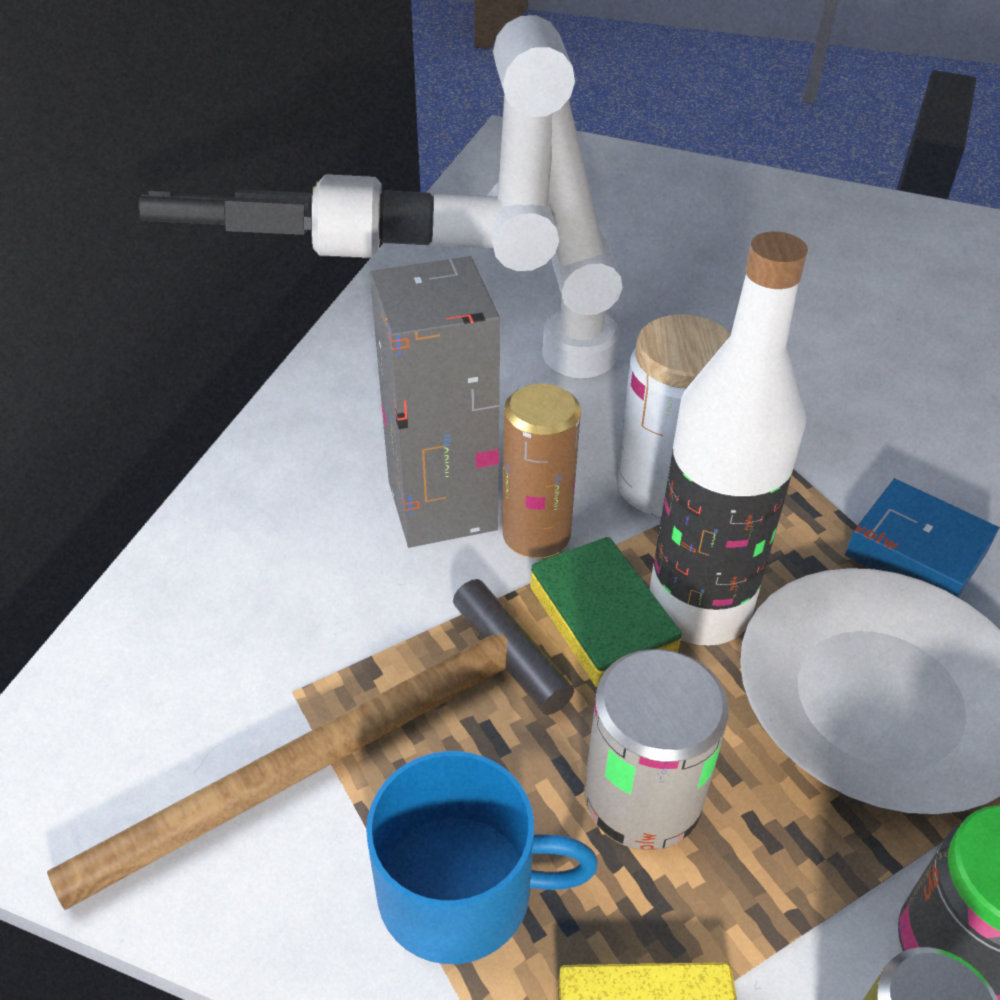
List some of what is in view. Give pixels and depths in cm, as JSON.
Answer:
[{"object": "hammer", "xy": [324, 746], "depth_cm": 67.7}, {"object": "bottle", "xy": [733, 457], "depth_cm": 63.6}]

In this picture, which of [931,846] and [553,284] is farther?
[553,284]

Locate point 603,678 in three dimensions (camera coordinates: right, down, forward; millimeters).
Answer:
(59, 101, 613)

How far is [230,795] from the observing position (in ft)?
2.141

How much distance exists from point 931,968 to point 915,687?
28.6 centimetres

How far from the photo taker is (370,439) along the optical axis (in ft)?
3.002

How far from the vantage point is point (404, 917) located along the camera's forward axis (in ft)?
1.900

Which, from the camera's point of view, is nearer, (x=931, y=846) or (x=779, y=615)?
(x=931, y=846)

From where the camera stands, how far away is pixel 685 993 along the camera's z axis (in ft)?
1.873

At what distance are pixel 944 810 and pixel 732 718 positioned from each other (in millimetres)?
139

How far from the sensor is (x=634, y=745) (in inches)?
22.92

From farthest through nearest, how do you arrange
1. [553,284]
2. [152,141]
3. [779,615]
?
1. [553,284]
2. [152,141]
3. [779,615]

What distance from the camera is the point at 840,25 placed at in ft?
12.165

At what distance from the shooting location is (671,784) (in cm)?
59.6

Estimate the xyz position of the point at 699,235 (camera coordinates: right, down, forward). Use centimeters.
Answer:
(21.1, -28.0, 114.3)

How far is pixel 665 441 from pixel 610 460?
0.375ft

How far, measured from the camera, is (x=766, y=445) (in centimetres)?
63.0

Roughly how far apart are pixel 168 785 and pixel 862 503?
0.562 meters
